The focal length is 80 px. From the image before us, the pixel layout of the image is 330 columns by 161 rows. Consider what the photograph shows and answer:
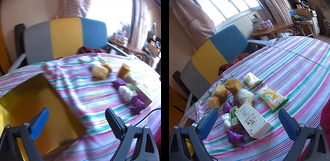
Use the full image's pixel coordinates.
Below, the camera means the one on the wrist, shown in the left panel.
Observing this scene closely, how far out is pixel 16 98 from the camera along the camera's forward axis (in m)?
0.244

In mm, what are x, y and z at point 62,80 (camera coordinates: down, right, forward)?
(-1, -74, 318)

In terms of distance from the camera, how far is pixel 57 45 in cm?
82.6

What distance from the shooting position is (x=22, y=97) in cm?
25.2

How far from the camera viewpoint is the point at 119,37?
1.014 m

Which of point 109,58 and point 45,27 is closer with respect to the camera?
point 109,58

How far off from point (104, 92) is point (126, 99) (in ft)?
0.314

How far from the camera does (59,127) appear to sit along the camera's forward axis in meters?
0.181

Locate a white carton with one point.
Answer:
[144, 91]

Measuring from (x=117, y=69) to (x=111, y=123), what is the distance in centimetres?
42.1

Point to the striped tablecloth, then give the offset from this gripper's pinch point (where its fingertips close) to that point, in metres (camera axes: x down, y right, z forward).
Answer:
(89, 96), offset (0.013, 0.040, 0.141)

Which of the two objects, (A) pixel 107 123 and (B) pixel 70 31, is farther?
(B) pixel 70 31

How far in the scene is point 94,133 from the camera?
0.544ft

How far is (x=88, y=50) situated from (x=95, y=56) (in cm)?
21.3

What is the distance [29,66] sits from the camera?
16.21 inches

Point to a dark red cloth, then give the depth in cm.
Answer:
(89,50), 67.8 cm

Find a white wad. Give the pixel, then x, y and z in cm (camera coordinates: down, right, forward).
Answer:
(125, 93), at (4.5, 17.5, 25.2)

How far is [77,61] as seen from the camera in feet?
1.452

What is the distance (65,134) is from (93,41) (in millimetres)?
1018

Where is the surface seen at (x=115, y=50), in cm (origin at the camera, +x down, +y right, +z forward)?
(-39.2, 45.3, 84.1)

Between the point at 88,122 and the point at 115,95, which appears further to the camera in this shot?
the point at 115,95

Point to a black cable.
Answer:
(151, 111)

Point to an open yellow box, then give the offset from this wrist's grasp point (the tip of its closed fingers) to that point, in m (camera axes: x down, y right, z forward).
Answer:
[34, 105], offset (0.044, -0.164, 0.103)
